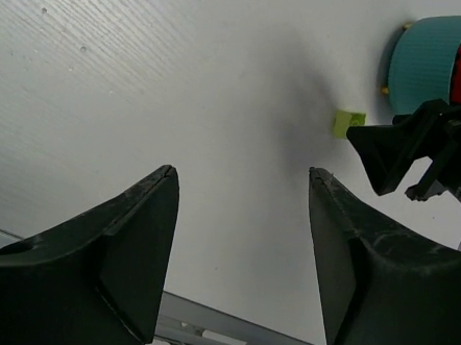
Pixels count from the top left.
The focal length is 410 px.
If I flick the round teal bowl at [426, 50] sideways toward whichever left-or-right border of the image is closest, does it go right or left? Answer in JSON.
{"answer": "right"}
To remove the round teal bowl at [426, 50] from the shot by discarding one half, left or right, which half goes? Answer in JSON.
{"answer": "right"}
